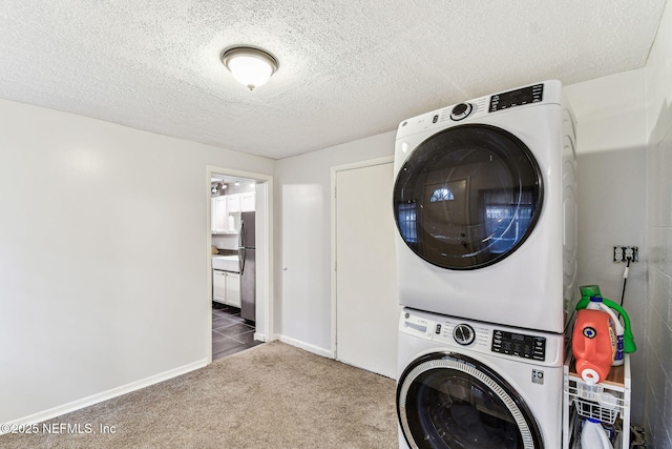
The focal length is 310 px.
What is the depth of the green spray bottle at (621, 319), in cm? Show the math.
Opposite edges: (583, 285), (630, 353)
Physical size ≈ 37.6 cm
Size in the image = √((630 − 583)² + (353 − 285)²) = 83 px
Depth = focal length × physical size ÷ size in the image = 310 × 37.6 ÷ 83 = 140.4 cm
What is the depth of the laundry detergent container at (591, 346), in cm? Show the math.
Opposite edges: (592, 309), (592, 384)
Physical size ≈ 29.8 cm
Size in the image = 384 − 309 = 75 px
Depth = focal length × physical size ÷ size in the image = 310 × 29.8 ÷ 75 = 123.2 cm
